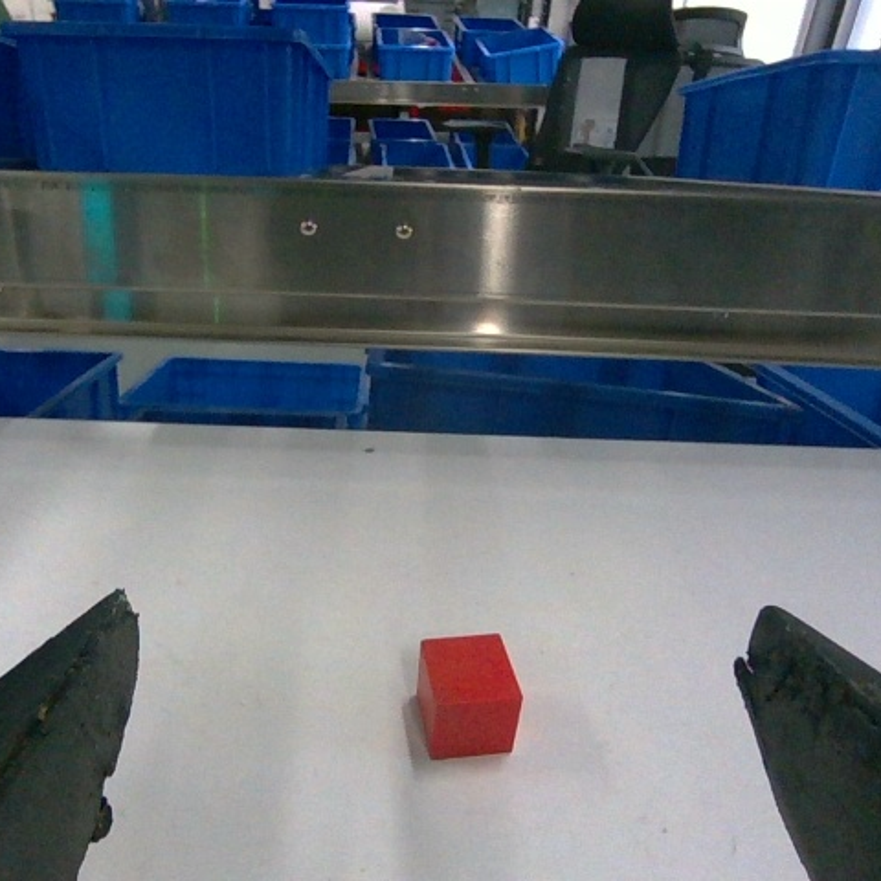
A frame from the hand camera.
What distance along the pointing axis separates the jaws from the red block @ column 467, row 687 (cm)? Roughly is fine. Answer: 13 cm
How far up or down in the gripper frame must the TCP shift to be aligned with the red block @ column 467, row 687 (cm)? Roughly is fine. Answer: down: 16 cm
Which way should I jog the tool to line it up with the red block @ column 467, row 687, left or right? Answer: right
